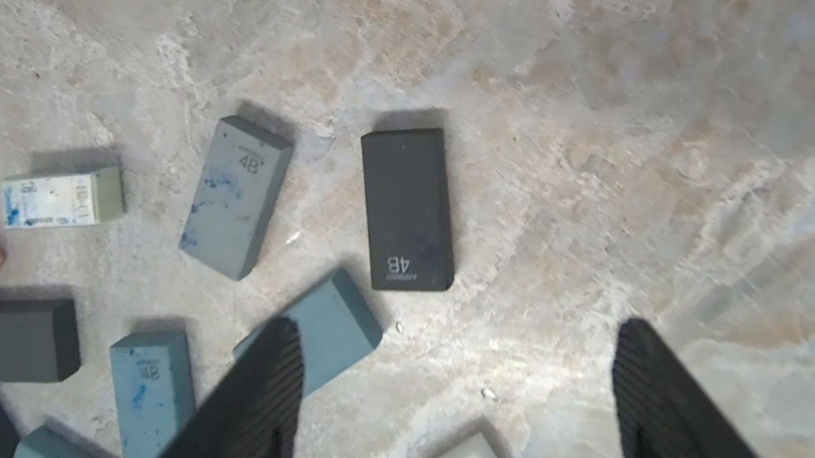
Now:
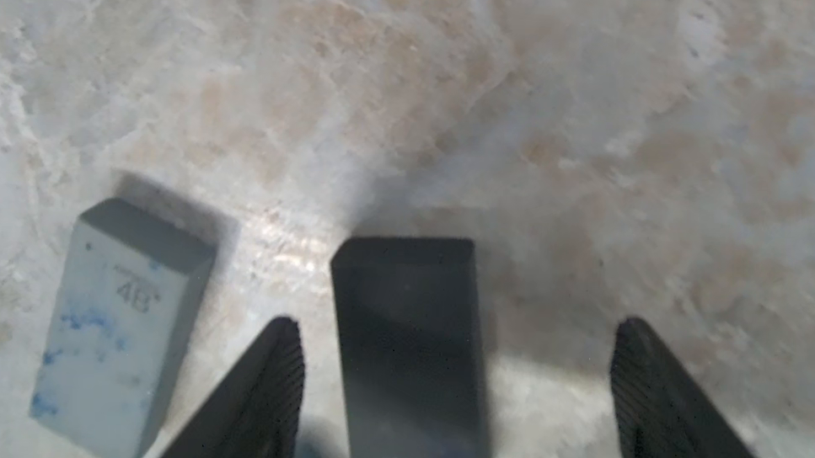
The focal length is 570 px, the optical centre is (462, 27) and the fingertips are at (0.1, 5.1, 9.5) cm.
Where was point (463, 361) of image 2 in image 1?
[437, 197]
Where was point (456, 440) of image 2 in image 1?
[431, 241]
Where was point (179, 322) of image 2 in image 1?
[272, 183]
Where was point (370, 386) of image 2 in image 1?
[382, 212]
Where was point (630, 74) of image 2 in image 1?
[525, 27]
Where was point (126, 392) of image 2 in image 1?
[239, 227]
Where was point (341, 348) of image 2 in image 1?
[366, 199]
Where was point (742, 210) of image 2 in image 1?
[589, 103]
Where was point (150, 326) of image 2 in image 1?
[257, 182]
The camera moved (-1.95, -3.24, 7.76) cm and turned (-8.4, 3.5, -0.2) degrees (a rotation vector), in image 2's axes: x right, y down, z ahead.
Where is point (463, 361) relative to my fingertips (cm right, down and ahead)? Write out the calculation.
Match in image 1: (437, 197)
Lens distortion: small
Corrected for the turn = (437, 197) rotated by (8.4, -3.5, 0.2) degrees = (403, 110)
Shift in y = 110 - 361 = -251 px
Pixels from centre = 110 - 27 = 83 px
Depth = (focal length * move down - pixels from centre * move ahead) / shift = (570 * (-3.24) - 83 * 7.76) / (-251) = (-1846.8 - 644.08) / (-251) = -2490.88 / (-251) = 9.9 cm
Right of the camera ≈ 0.0 cm
Down from the camera ≈ 5.4 cm
From the fingertips = (right, down, depth) - fingertips = (0.0, 5.4, 9.9) - (0.1, 5.1, 9.5) = (-0.1, 0.3, 0.4) cm
Would closing now pinch that exact spot? yes
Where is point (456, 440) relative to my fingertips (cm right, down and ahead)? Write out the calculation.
Match in image 1: (431, 241)
Lens distortion: small
Corrected for the turn = (431, 241) rotated by (8.4, -3.5, 0.2) degrees = (397, 151)
Shift in y = 151 - 440 = -289 px
Pixels from centre = 151 - 27 = 124 px
Depth = (focal length * move down - pixels from centre * move ahead) / shift = (570 * (-3.24) - 124 * 7.76) / (-289) = (-1846.8 - 962.24) / (-289) = -2809.04 / (-289) = 9.7 cm
Right of the camera ≈ -0.1 cm
Down from the camera ≈ 6.6 cm
From the fingertips = (right, down, depth) - fingertips = (-0.1, 6.6, 9.7) - (0.1, 5.1, 9.5) = (-0.2, 1.5, 0.2) cm
Would closing now pinch that exact spot? maybe
